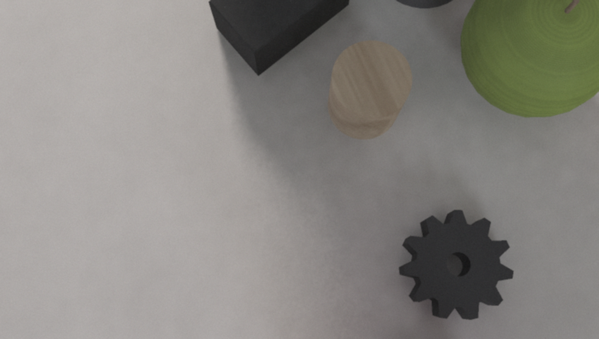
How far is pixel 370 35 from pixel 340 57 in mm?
58

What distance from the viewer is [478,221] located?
1.071 feet

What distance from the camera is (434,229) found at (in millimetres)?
323

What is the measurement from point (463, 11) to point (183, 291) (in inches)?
8.74

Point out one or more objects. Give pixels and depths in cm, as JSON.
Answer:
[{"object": "gear", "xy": [471, 257], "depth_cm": 32.0}]

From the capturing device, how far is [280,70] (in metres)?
0.36

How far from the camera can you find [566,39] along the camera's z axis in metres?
0.29

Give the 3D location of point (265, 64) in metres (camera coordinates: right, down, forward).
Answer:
(-0.019, -0.058, 0.349)

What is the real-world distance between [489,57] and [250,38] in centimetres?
11.9

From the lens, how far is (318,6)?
1.094 feet

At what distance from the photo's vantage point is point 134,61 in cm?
35.9

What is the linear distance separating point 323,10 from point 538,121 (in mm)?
134

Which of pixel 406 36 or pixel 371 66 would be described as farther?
pixel 406 36

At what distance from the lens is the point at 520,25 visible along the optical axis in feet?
0.96

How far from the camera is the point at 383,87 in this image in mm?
310

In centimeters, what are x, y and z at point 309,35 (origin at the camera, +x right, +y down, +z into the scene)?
(0.5, -7.6, 36.0)

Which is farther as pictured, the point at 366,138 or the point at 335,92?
the point at 366,138
